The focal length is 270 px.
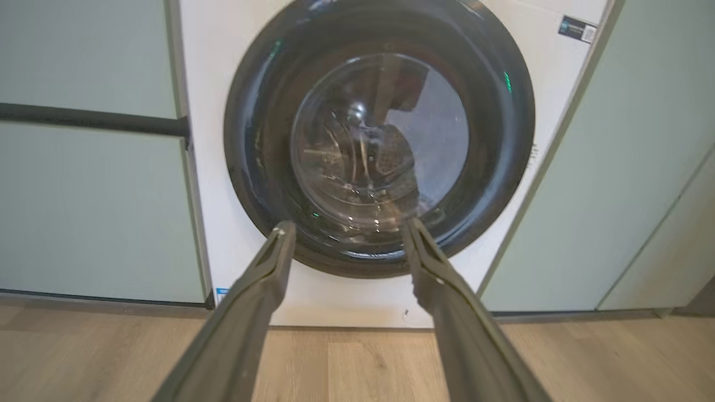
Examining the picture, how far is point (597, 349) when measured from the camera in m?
0.760

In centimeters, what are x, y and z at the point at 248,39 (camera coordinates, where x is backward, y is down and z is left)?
(-36.1, -20.7, 14.5)

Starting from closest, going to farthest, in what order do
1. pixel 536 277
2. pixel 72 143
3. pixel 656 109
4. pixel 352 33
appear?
pixel 352 33 → pixel 72 143 → pixel 656 109 → pixel 536 277

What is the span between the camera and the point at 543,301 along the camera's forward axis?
74.0cm

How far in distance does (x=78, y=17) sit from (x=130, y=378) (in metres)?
0.640

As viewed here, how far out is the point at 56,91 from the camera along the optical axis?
37.3 centimetres

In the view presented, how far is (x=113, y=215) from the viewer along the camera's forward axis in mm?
480

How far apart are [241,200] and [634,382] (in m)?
1.076

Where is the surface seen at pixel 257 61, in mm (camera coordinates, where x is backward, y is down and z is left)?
(-352, -173, 129)

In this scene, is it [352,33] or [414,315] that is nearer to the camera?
[352,33]

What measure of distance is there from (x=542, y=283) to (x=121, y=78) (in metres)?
0.967

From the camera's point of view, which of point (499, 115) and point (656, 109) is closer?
point (499, 115)

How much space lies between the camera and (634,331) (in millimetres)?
837

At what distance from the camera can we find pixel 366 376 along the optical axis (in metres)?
0.603

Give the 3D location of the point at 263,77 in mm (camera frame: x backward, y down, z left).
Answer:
(-366, -157, 126)

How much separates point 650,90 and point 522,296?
0.536m

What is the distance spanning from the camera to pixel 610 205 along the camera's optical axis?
60.5 centimetres

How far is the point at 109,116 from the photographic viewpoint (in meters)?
0.400

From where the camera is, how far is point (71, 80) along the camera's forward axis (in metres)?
0.369

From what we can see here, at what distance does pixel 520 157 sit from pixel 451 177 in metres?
0.115

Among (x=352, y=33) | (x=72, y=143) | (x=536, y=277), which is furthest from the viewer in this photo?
(x=536, y=277)

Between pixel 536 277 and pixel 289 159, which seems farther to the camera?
pixel 536 277

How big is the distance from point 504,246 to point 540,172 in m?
0.182
